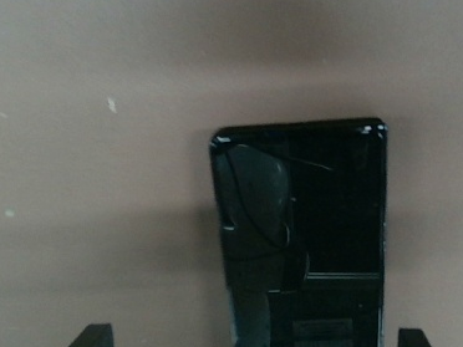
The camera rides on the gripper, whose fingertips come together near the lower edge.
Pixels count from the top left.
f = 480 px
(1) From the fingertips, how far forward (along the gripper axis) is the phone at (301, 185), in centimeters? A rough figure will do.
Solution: 4cm.
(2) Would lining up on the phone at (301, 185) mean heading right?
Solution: Yep.
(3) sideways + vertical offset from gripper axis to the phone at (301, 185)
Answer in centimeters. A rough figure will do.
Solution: Right 2cm, then up 5cm.
